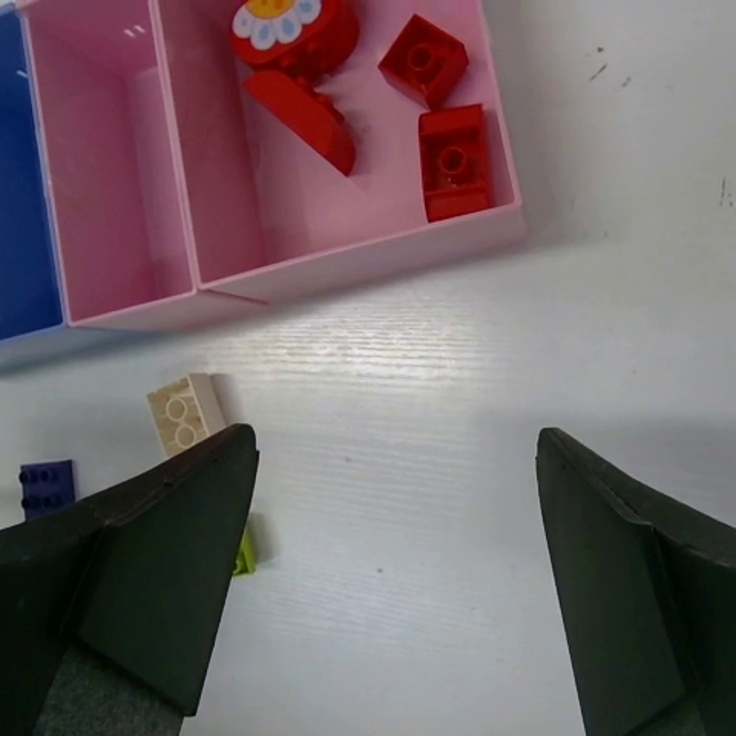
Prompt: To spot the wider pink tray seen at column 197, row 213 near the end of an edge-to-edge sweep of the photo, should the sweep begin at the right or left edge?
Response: Right.

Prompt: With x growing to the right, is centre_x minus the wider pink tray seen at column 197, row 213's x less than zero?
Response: No.

